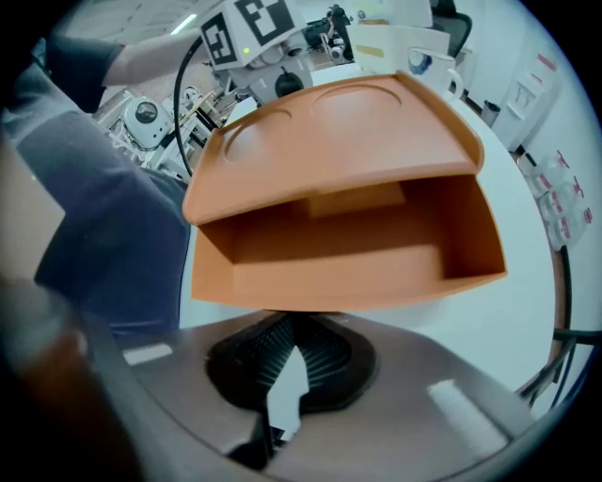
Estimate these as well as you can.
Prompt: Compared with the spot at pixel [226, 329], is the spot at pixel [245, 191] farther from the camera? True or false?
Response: true

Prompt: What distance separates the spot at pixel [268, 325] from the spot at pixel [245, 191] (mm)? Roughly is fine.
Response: 95 mm

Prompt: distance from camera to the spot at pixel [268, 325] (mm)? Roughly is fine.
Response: 78 mm

